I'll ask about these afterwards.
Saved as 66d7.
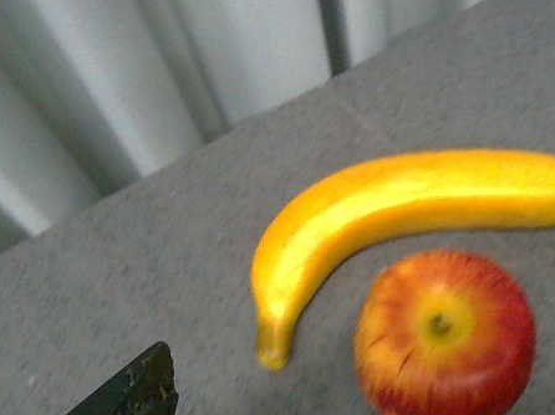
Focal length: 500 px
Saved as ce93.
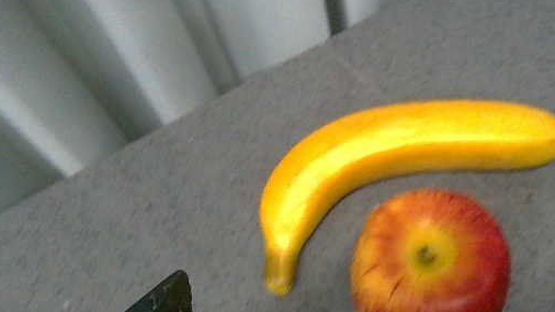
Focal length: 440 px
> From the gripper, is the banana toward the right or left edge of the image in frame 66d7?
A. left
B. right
B.
